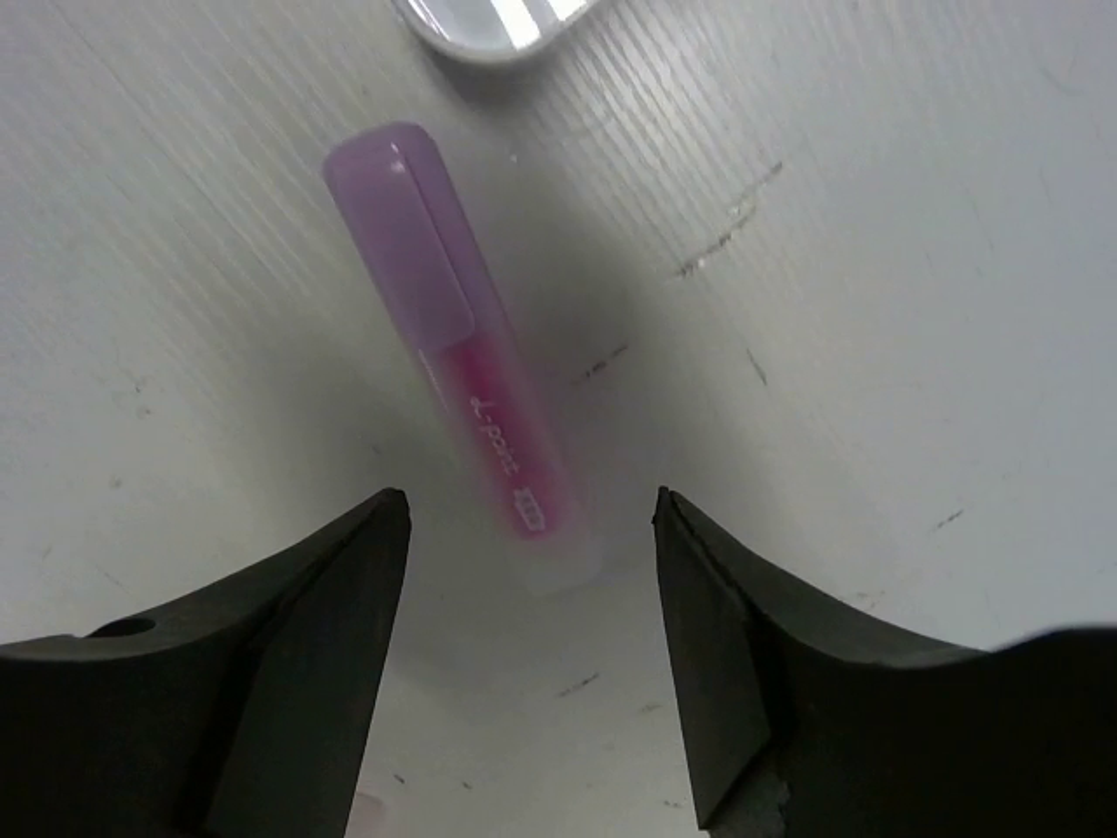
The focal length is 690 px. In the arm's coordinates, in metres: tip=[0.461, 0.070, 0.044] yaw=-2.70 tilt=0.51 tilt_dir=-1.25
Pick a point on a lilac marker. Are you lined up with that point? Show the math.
Lilac marker: at (458, 374)
Where the gripper would land: (528, 470)
Error right in the image ≈ -0.016 m
Error up in the image ≈ 0.023 m
Image right, in the arm's axes = (cos(yaw), sin(yaw)) = (cos(-2.70), sin(-2.70)) = (-0.904, -0.427)
Image up, in the arm's axes = (-sin(yaw), cos(yaw)) = (0.427, -0.904)
Move = error right * image right + error up * image up = -0.016 * (-0.904, -0.427) + 0.023 * (0.427, -0.904) = (0.024, -0.014) m
Goal = tip + move = (0.461, 0.070) + (0.024, -0.014) = (0.485, 0.056) m
Length of the move = sqrt(0.024^2 + (-0.014)^2) = 0.028 m
Lined up (within 0.02 m)? 0.028 >= 0.02, so no
